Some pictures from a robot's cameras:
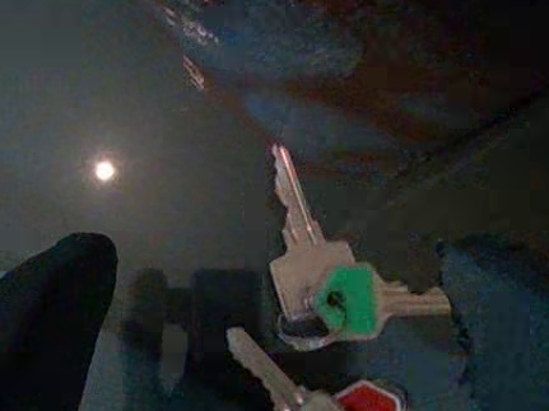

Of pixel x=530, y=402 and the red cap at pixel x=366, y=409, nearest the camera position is pixel x=530, y=402.
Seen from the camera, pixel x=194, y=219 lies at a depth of 145 millimeters.
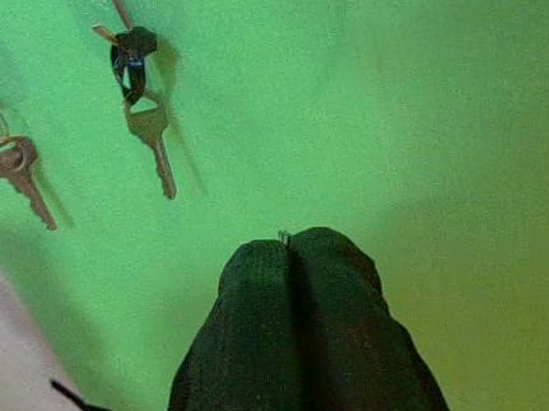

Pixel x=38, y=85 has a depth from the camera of 228 millimeters.
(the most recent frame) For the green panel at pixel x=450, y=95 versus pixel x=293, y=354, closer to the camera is pixel x=293, y=354.
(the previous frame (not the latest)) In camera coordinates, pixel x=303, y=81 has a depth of 150 millimeters.
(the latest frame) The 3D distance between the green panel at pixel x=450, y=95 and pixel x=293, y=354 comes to 114 millimeters.
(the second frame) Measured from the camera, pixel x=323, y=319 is 71 millimeters away.
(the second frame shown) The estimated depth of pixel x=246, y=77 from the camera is 181 millimeters.
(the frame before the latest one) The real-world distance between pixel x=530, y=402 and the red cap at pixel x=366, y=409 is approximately 65 millimeters.
